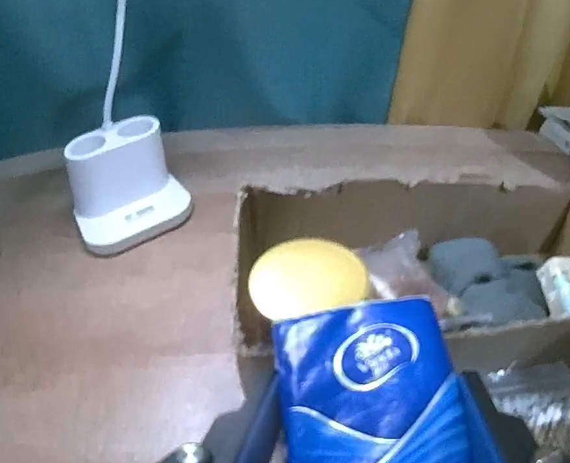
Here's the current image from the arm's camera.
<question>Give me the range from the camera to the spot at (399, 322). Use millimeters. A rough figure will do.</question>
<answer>113</answer>
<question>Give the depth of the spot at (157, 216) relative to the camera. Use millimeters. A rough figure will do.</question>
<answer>326</answer>
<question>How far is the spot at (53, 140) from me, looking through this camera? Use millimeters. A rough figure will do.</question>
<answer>474</answer>
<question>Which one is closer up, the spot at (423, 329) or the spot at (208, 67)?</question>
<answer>spot at (423, 329)</answer>
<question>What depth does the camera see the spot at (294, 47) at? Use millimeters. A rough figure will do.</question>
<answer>438</answer>
